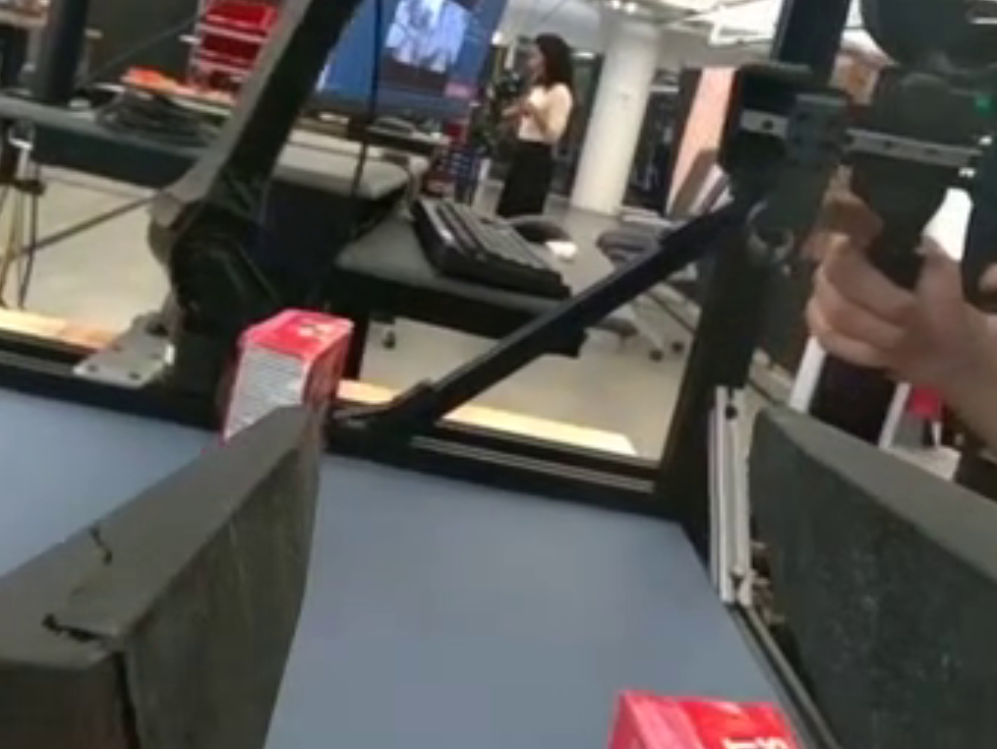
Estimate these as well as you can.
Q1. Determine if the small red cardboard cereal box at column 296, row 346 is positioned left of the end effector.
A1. Yes

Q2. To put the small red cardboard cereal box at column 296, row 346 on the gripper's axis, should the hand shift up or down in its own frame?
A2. Down

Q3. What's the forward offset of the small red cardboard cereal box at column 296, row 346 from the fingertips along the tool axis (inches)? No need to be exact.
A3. 14 inches

